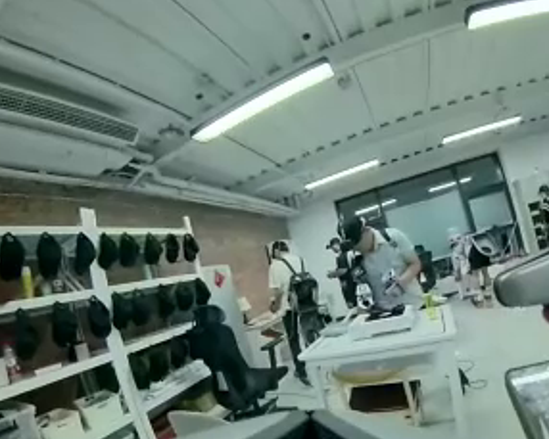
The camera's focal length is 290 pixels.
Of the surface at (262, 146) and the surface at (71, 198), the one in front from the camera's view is the surface at (71, 198).
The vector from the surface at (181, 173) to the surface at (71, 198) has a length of 1.5 m.
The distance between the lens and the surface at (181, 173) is 3.7 m.
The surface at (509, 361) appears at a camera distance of 1.7 m.
